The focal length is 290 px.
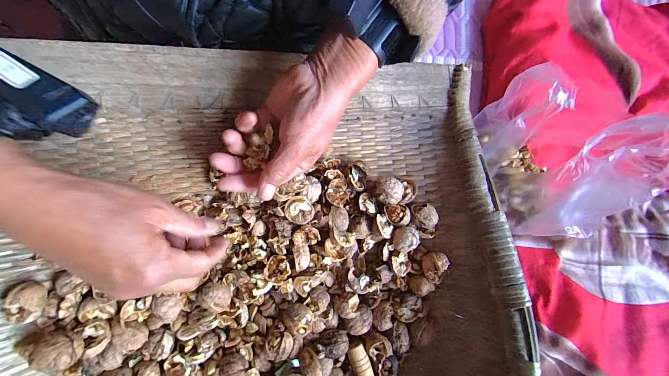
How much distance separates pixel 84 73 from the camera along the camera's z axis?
0.250 metres

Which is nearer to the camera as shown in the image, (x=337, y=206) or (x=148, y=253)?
(x=148, y=253)

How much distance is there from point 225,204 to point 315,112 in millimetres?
145

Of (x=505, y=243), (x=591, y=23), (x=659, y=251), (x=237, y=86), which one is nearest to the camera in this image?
(x=237, y=86)

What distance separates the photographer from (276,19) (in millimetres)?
283

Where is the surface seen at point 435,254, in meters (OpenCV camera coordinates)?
(0.122, 0.081, 0.347)

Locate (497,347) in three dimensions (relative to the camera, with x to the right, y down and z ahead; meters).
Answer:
(0.181, 0.177, 0.318)

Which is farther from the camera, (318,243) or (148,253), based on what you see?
(318,243)

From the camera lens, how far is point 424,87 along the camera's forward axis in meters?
0.348

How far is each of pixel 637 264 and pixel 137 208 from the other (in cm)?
60.2

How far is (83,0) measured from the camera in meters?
0.260

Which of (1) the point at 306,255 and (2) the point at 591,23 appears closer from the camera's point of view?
(1) the point at 306,255

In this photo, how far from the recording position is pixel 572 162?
30.2cm

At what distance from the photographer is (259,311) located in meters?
0.325

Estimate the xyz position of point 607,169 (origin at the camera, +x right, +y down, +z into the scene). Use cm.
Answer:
(27.5, -1.9, 28.9)

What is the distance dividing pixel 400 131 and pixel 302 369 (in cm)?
29.3

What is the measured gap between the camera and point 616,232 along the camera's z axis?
427 mm

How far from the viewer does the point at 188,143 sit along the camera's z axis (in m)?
0.290

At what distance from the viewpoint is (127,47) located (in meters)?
0.258

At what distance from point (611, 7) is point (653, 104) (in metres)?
0.179

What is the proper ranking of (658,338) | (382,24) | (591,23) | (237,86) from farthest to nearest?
(591,23)
(658,338)
(237,86)
(382,24)

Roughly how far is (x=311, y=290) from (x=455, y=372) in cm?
21.0

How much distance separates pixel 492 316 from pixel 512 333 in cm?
2.3
